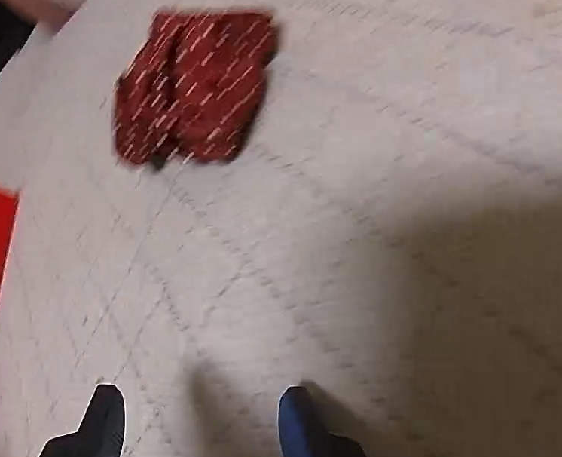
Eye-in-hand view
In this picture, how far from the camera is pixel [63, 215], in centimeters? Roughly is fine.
28 centimeters
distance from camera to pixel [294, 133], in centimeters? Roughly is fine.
16 centimeters
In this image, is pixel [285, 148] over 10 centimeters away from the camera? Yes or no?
yes
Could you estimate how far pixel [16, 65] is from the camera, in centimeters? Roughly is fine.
61 centimeters
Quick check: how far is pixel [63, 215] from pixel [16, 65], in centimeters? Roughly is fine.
49 centimeters
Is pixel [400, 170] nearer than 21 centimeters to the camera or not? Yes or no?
yes
